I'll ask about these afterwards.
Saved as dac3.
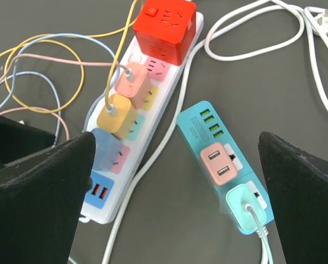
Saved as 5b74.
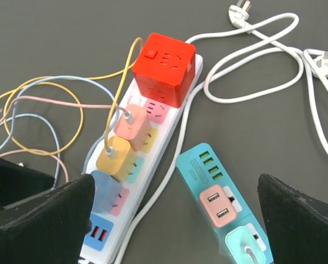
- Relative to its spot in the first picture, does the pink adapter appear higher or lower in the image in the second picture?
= lower
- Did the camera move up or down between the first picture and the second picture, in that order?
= up
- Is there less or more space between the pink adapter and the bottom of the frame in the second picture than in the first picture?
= less
